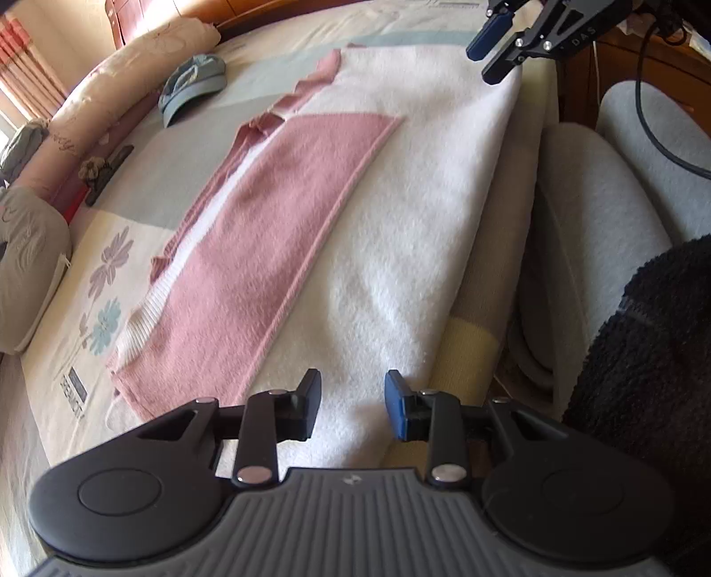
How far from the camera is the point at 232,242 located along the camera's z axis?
24.1 cm

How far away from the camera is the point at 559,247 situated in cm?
22.5

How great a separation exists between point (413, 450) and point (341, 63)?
0.41 metres

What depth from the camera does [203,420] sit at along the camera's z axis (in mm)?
82

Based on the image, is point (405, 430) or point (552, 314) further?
point (552, 314)

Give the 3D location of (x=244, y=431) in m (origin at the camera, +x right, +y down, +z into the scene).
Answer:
(-0.028, 0.034, 0.079)

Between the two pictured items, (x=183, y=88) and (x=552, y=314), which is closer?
(x=552, y=314)

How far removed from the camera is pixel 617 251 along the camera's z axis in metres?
0.18

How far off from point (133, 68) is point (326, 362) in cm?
94.9

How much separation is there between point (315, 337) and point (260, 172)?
6.38 inches

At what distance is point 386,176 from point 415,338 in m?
0.12

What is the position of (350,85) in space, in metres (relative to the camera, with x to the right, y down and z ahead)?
(-0.002, -0.231, 0.303)

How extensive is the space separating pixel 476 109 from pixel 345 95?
13.4cm

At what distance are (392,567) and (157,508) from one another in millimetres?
43

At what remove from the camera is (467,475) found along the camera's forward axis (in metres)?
0.06

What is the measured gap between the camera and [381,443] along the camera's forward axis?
0.15 m

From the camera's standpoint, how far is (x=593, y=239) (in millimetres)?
200

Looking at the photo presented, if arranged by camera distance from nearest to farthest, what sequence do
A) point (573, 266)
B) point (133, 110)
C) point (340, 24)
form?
point (573, 266) < point (340, 24) < point (133, 110)

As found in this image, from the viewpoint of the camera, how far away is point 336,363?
18.1 cm

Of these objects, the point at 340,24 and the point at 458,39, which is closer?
the point at 458,39

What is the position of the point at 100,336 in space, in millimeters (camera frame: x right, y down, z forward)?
(-292, 42, 303)

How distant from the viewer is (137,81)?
587mm

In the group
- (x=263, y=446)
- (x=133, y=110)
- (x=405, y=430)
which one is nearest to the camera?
(x=263, y=446)
